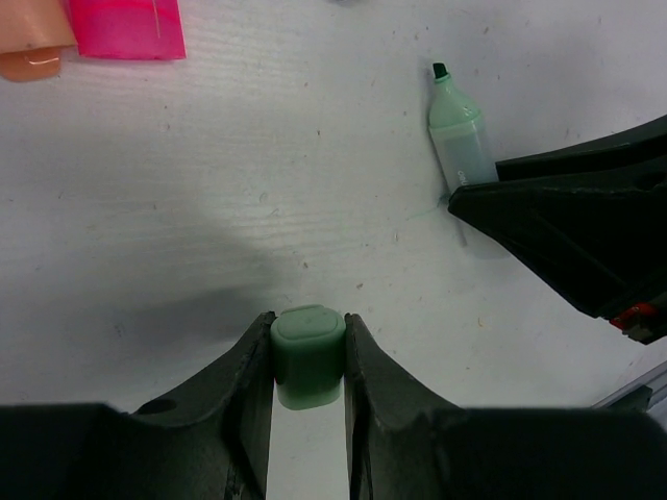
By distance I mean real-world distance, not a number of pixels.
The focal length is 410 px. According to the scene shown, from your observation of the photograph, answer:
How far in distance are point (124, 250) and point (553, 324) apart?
0.311 m

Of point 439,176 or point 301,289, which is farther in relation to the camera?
point 439,176

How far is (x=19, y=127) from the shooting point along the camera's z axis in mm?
108

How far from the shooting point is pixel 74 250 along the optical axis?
123mm

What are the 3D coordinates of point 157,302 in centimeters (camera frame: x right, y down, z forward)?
(-6.4, 1.7, 14.3)

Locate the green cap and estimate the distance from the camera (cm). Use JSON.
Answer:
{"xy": [306, 352], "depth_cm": 12.0}

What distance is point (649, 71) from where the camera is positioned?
286 millimetres

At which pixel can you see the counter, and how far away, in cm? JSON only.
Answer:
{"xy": [208, 208], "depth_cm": 14.3}

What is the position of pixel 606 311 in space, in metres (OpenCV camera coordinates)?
(0.113, 0.025, 0.171)

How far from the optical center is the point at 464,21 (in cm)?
18.1

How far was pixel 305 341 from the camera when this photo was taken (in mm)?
119

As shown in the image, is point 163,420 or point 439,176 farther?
point 439,176

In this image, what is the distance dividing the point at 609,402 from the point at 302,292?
44.9 cm

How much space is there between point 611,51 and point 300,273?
0.244 m

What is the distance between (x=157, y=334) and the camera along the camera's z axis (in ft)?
0.478

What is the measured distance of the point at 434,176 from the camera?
199mm

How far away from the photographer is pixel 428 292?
22.3 cm

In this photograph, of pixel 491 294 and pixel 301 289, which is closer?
pixel 301 289

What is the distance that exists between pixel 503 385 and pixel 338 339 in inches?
9.20
